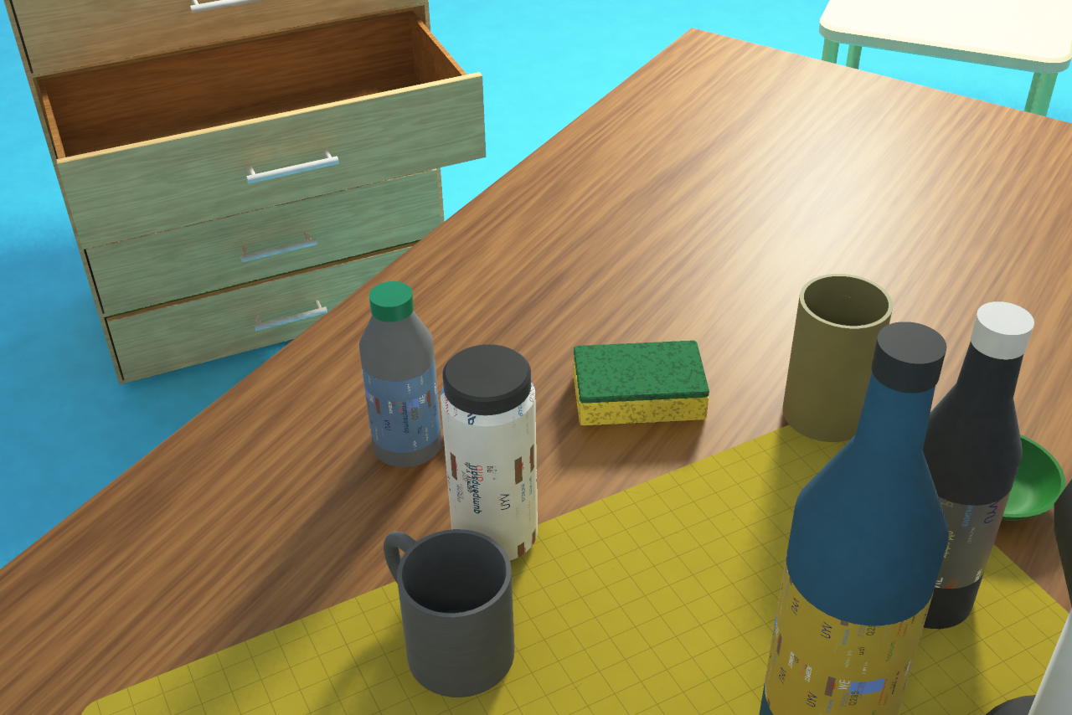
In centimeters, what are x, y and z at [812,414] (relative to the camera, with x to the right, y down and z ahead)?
(20.7, 4.2, 92.4)

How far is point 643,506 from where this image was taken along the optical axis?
0.886 meters

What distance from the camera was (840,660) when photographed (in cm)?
63.7

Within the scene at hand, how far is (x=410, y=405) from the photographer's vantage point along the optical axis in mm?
885

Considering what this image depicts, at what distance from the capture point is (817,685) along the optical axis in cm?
65.7

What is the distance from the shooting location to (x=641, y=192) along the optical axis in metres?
1.214

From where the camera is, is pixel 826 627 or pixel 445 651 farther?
pixel 445 651

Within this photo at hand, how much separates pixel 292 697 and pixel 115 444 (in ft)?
4.693

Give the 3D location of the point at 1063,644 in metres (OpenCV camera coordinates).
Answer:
(0.263, 0.143, 0.615)

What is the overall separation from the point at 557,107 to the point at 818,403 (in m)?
2.161

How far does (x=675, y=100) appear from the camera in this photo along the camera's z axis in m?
1.360

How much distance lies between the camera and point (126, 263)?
2051 millimetres

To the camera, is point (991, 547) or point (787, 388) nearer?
point (991, 547)

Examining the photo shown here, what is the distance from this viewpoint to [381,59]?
2.079 metres

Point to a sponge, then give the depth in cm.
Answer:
(640, 383), 94.7 cm

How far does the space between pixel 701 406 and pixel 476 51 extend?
7.987 ft

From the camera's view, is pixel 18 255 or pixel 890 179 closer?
pixel 890 179

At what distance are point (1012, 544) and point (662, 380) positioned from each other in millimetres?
274
